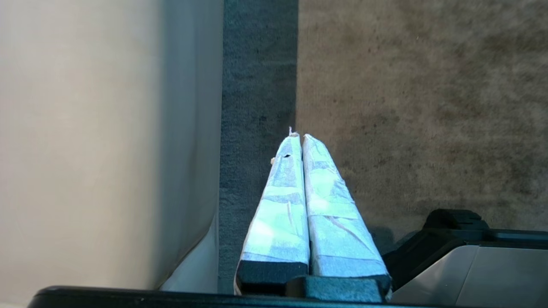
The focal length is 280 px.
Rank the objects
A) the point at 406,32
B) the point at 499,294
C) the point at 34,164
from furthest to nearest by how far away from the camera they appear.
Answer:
1. the point at 406,32
2. the point at 499,294
3. the point at 34,164

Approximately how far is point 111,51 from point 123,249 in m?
0.131

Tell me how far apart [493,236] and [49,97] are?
1.692ft

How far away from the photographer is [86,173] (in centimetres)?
17.9

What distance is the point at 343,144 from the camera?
0.605 m

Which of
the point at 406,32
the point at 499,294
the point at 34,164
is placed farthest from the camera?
the point at 406,32

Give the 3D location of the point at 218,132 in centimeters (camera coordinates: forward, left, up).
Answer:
(41.6, 8.3, 4.1)

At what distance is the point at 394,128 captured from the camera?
600mm

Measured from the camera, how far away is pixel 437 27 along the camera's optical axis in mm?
589

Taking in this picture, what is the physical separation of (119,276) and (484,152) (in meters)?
0.699

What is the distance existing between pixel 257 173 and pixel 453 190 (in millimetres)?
428

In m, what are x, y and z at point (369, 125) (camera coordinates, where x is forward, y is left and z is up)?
(0.602, -0.207, 0.073)

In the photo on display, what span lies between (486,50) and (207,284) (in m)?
0.709

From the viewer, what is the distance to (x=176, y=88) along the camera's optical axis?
20.7 centimetres

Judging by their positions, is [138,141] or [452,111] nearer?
[138,141]

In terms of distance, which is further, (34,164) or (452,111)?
(452,111)

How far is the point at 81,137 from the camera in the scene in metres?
0.177

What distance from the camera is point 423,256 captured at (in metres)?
0.377

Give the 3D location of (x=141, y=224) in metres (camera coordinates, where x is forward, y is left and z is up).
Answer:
(0.191, 0.092, -0.045)

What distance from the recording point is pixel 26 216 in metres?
0.180

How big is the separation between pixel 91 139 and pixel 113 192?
0.037m

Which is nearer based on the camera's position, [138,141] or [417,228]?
[138,141]

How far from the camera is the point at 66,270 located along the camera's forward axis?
0.185 metres
